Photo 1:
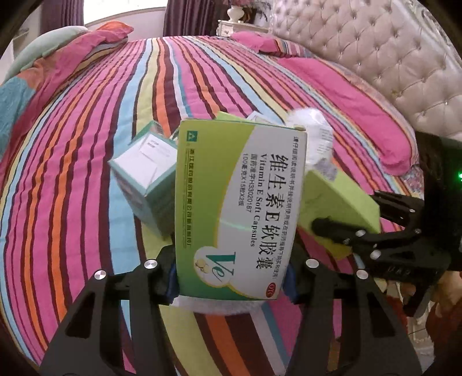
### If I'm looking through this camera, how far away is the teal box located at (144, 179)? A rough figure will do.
10 cm.

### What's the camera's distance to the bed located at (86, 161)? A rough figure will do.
19 cm.

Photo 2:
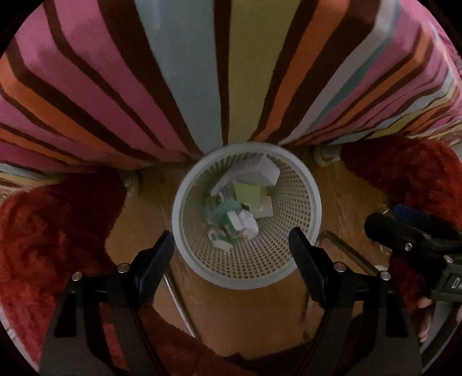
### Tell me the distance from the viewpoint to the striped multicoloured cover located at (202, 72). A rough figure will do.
8 cm.

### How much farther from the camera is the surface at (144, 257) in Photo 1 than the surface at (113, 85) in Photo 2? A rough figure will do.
8 cm.

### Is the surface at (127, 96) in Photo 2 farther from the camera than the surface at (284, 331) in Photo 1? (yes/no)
No.

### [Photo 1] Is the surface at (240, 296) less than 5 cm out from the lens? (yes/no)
No.

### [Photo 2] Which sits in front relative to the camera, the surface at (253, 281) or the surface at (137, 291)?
The surface at (137, 291).

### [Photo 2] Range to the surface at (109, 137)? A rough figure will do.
13 cm.

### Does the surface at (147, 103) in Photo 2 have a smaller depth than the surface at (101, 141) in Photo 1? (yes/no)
Yes.

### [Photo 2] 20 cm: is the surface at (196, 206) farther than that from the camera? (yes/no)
Yes.

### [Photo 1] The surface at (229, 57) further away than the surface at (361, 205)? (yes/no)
Yes.

